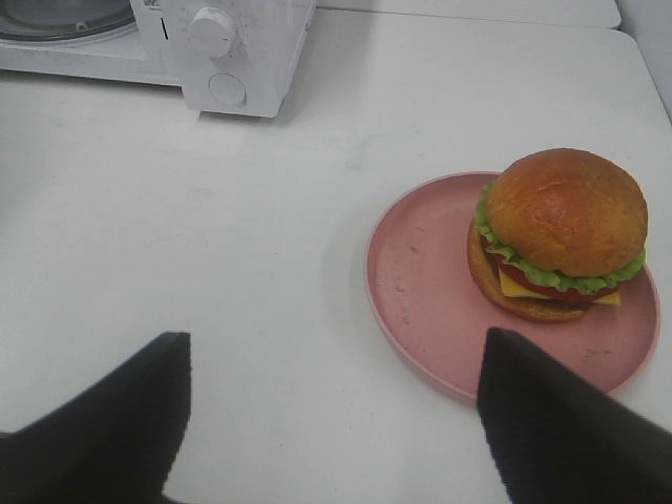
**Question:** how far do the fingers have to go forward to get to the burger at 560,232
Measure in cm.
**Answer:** 21.2 centimetres.

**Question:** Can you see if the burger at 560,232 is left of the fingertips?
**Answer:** No.

